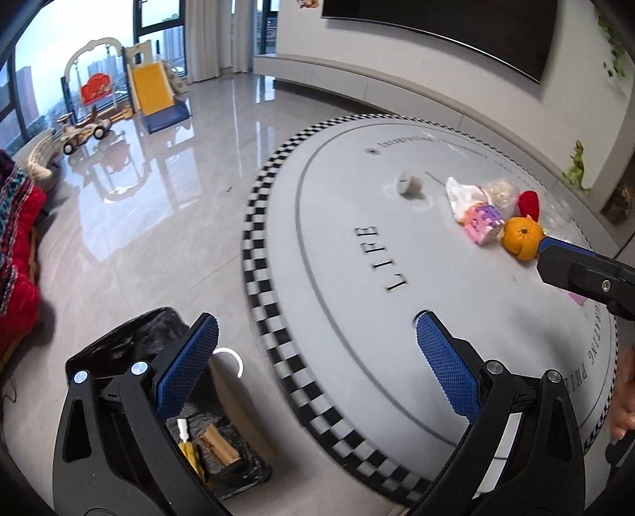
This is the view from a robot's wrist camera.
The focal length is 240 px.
Out of pixel (470, 207) and pixel (355, 83), closest to the camera is pixel (470, 207).
From the lens, pixel (138, 143) is about one hundred nineteen centimetres away.
The depth of pixel (120, 282) is fifty-nine centimetres.
Of pixel (239, 436) and pixel (360, 146), the one farther from the camera is pixel (360, 146).
From the viewpoint of this photo, pixel (299, 300) is nineteen centimetres away.
